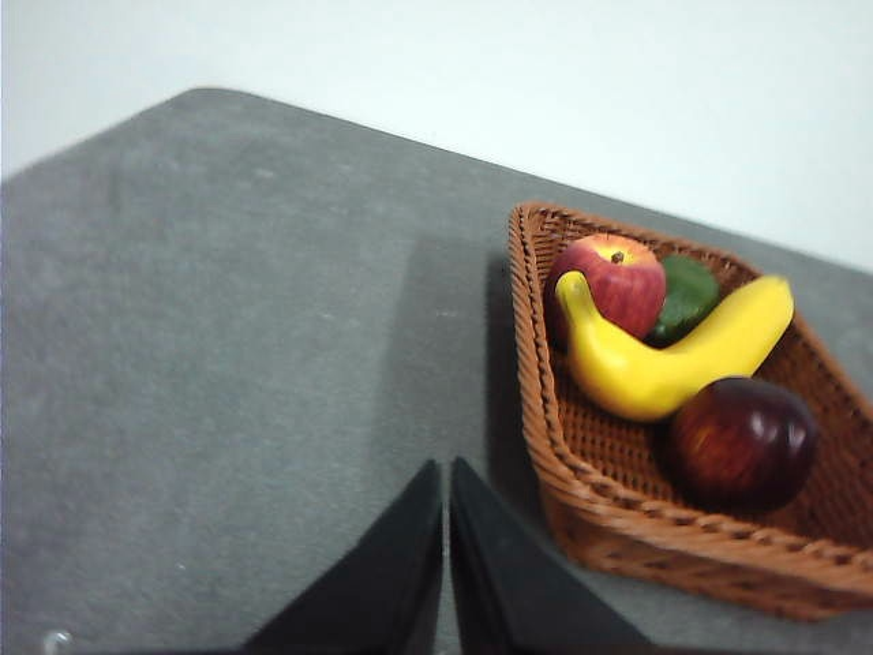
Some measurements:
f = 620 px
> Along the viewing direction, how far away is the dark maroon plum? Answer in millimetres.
275 mm
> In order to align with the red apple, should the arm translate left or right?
right
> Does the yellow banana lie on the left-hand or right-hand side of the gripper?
right
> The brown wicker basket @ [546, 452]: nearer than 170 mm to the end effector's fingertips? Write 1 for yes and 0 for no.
1
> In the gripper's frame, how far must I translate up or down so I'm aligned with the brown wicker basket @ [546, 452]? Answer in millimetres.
down 51 mm
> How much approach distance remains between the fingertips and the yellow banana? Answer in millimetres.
191 mm
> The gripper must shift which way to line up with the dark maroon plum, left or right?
right
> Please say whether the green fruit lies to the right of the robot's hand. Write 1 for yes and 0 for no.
1
